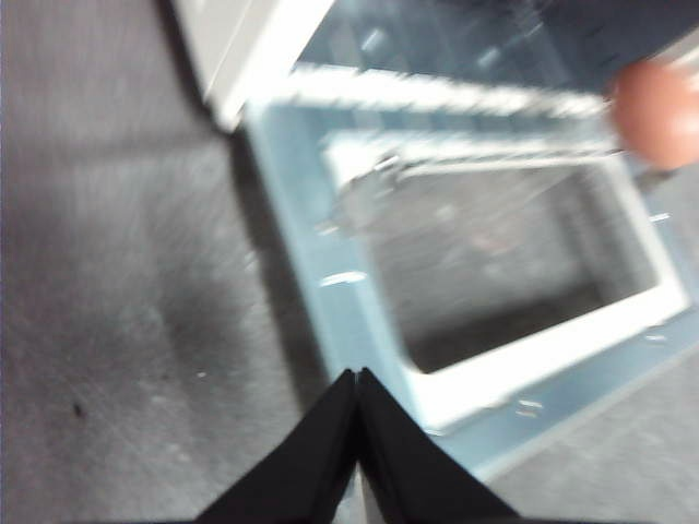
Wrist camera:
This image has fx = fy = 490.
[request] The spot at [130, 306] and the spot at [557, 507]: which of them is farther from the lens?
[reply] the spot at [557, 507]
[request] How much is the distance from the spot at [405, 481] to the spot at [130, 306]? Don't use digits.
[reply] one hundred fifty millimetres
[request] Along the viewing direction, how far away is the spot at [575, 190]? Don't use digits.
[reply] three hundred eighty-four millimetres
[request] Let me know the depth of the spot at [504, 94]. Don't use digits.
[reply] two hundred ninety-eight millimetres
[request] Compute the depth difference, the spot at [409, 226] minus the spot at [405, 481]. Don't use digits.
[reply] two hundred eight millimetres
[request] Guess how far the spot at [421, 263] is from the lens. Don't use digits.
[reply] two hundred seventy-four millimetres
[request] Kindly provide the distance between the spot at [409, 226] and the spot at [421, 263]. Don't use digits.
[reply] twenty-three millimetres
